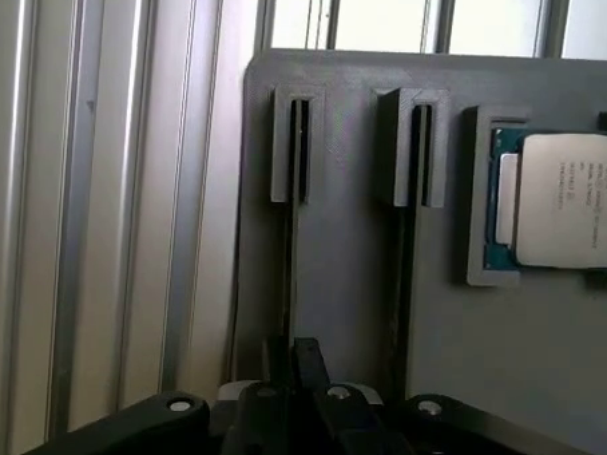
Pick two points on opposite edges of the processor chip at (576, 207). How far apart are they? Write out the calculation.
Actual span ≈ 4.2 cm
Endpoints: (572, 267), (582, 134)
Apparent span = sqrt((582 - 572)^2 + (267 - 134)^2) = 133 px
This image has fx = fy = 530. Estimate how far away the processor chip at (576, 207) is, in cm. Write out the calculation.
Depth = focal length * actual span / apparent span = 530 * 4.2 / 133 = 16.7 cm
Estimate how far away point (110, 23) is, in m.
0.182
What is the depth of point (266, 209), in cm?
18.2
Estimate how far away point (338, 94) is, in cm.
17.7
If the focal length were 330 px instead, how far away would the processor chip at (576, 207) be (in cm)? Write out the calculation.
Depth = focal length * actual span / apparent span = 330 * 4.2 / 133 = 10.4 cm
